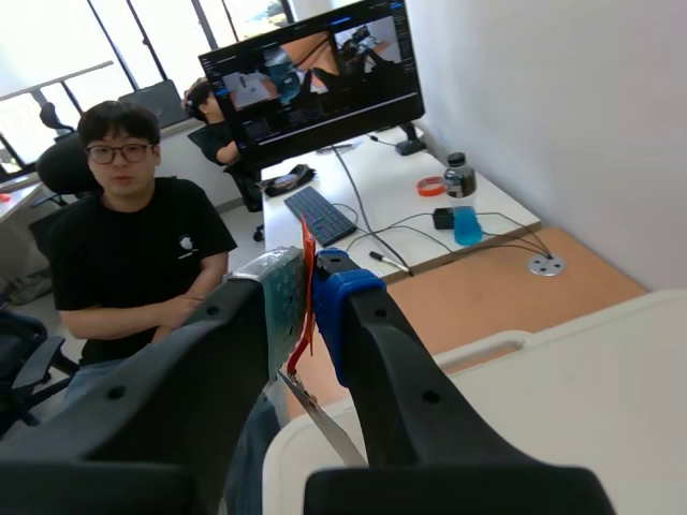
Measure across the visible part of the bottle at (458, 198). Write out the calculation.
True span: about 5.8 cm
Edges: (449, 200), (475, 197)
Span in pixels = sqrt((475 - 449)^2 + (200 - 197)^2) = 26 px
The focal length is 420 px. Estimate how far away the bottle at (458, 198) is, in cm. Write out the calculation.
Depth = focal length * true span / span in pixels = 420 * 5.8 / 26 = 93.7 cm
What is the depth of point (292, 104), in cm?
127.1
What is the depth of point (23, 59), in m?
2.774
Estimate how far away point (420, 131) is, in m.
1.694
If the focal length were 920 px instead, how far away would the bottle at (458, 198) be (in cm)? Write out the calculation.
Depth = focal length * true span / span in pixels = 920 * 5.8 / 26 = 205.2 cm
